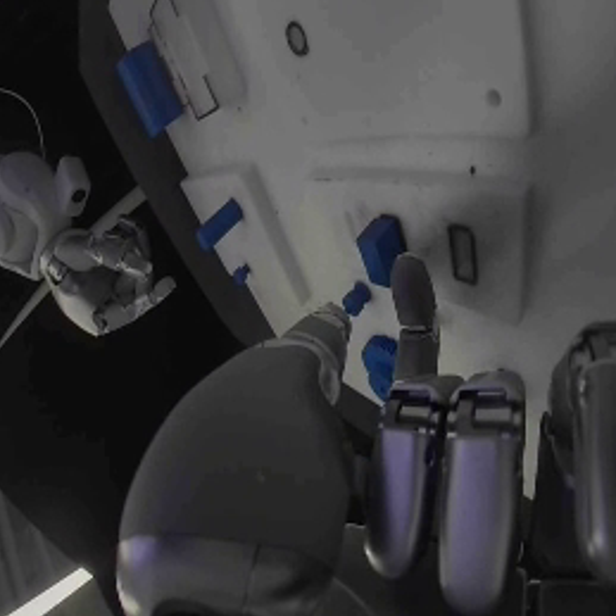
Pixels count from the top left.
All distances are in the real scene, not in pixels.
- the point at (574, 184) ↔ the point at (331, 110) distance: 9.9 cm
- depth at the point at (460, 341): 17.3 cm
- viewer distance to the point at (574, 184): 7.9 cm
